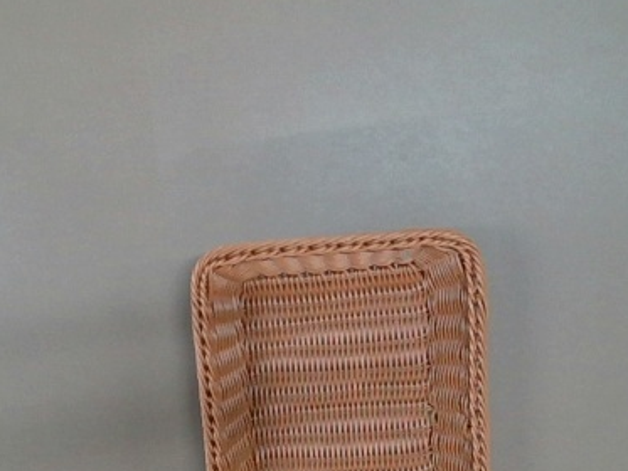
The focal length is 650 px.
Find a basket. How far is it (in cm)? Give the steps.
Location: (342, 347)
Edge pixels: (205, 437), (486, 415)
Size in the image = sqrt((486 - 205)**2 + (437 - 415)**2) = 282 px
True size ~ 24.3 cm
Depth = focal length * true size / size in the image = 650 * 24.3 / 282 = 56.0 cm
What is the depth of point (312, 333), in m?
0.609
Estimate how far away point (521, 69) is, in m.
0.566
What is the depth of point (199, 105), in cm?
58.8
